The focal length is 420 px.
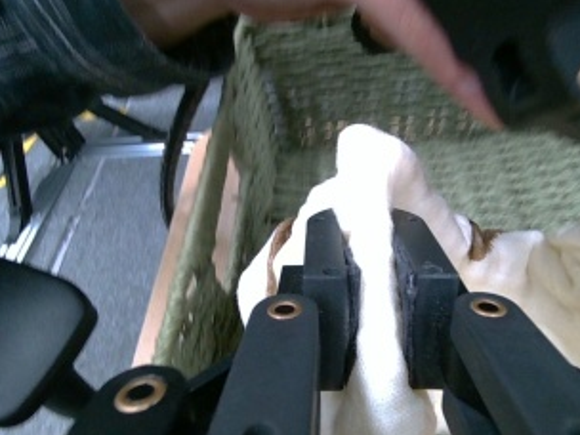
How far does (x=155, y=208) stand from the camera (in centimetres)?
125.0

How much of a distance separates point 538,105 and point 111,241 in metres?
1.253

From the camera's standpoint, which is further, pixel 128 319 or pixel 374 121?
pixel 128 319

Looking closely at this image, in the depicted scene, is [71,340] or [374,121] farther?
[374,121]

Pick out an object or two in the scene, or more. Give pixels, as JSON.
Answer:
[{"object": "cloth", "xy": [372, 189]}]

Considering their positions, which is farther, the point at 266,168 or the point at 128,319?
the point at 128,319

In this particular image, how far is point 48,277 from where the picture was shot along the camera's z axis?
0.288 meters

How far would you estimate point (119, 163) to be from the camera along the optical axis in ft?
4.546

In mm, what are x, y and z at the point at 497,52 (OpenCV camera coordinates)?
(49, -39, 93)

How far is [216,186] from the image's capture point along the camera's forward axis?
202mm

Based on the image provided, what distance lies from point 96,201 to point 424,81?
1.221 m

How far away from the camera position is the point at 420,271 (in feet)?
0.243

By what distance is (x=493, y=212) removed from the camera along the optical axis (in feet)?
0.929

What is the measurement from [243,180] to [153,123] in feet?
4.320

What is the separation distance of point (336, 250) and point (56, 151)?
62.13 inches

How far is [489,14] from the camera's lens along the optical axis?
9.1 centimetres

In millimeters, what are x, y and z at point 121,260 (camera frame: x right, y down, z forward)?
(-454, 116, 1166)

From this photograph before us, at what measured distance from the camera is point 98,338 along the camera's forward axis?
1.048 meters
